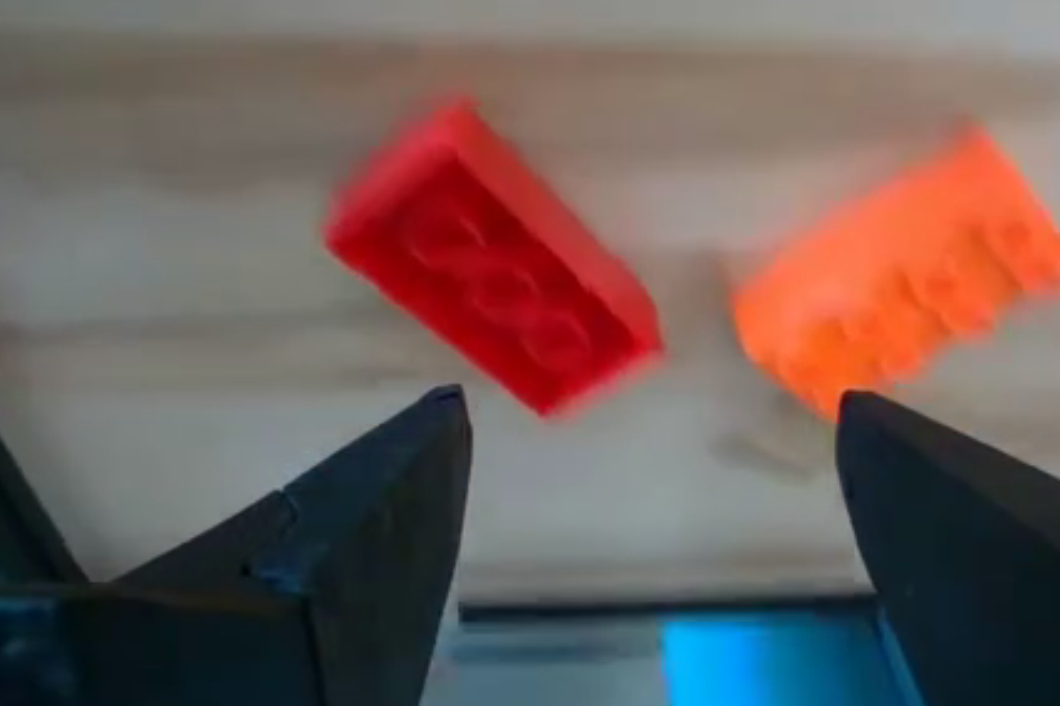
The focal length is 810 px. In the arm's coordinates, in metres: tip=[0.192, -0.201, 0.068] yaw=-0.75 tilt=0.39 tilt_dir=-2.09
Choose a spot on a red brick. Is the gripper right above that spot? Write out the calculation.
Red brick: pixel (496, 268)
Where the gripper would land: (604, 155)
Error right in the image ≈ -0.022 m
Error up in the image ≈ -0.007 m
Image right, in the arm's axes = (cos(yaw), sin(yaw)) = (cos(-0.75), sin(-0.75)) = (0.732, -0.682)
Image up, in the arm's axes = (-sin(yaw), cos(yaw)) = (0.682, 0.732)
Move = error right * image right + error up * image up = -0.022 * (0.732, -0.682) + (-0.007) * (0.682, 0.732) = (-0.021, 0.010) m
Target = tip + move = (0.192, -0.201) + (-0.021, 0.010) = (0.171, -0.191) m
Distance to move = sqrt((-0.021)^2 + 0.010^2) = 0.023 m
Lined up (within 0.02 m)? 0.023 >= 0.02, so no
